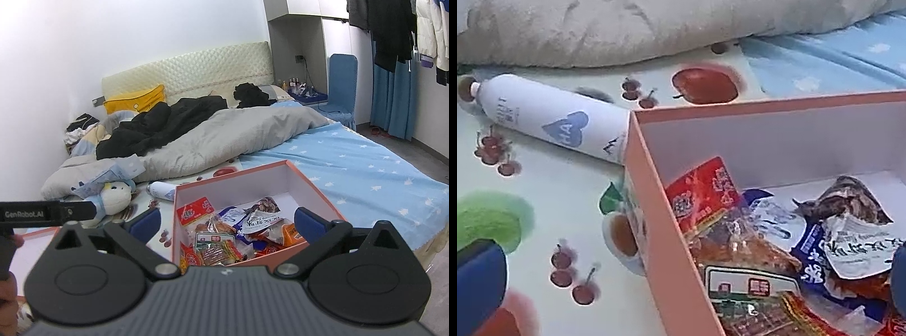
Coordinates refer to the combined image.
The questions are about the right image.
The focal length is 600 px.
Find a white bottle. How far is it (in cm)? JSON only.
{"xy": [551, 121], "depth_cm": 61.8}
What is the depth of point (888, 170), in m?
0.690
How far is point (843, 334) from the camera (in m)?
0.446
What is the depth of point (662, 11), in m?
0.790
